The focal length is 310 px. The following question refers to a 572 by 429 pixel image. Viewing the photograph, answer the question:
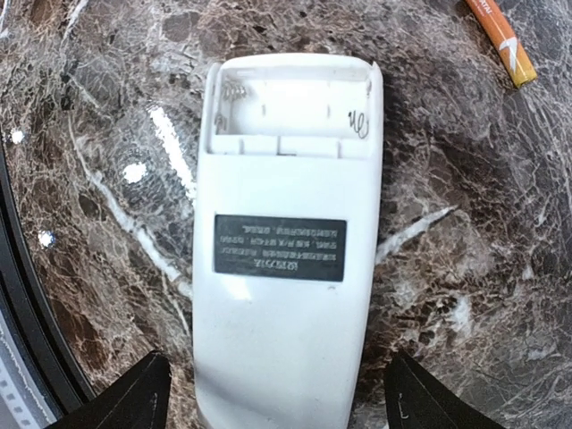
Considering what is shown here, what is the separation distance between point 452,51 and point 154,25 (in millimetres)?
122

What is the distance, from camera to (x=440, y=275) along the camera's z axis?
92 millimetres

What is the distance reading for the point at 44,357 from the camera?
0.127 metres

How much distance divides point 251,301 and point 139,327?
0.061 metres

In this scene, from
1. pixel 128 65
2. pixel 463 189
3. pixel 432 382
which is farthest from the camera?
pixel 128 65

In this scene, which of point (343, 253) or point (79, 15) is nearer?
point (343, 253)

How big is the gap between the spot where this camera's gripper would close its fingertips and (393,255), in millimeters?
54

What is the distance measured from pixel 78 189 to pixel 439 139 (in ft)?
0.481

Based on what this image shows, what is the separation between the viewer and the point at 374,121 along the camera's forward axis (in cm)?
8.2

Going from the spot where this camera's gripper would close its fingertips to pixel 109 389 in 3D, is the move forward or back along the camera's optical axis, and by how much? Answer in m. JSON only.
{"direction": "back", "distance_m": 0.029}

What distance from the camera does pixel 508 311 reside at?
87mm

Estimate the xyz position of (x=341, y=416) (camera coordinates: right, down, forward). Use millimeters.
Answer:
(20, 64, 82)

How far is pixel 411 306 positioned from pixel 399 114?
0.212 ft

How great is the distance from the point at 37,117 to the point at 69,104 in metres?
0.028

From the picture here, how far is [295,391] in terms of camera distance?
0.274 feet

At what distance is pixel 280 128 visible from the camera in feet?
0.298

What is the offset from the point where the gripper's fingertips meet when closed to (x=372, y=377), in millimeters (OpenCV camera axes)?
(34, 7, 3)

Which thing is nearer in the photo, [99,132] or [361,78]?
[361,78]

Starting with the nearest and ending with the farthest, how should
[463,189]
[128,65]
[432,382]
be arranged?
[432,382] → [463,189] → [128,65]

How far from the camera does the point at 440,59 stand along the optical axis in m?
0.090

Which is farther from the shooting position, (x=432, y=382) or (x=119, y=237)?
(x=119, y=237)

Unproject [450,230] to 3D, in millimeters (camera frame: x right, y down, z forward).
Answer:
(58, 5, 91)

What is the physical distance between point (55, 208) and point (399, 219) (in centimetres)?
14.8

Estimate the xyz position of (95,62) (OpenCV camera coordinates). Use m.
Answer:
(-0.086, -0.073, 0.115)

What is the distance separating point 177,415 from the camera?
0.366ft

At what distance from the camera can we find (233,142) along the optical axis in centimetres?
8.6

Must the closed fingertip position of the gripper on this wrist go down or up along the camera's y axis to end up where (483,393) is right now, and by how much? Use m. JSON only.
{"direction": "down", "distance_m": 0.019}
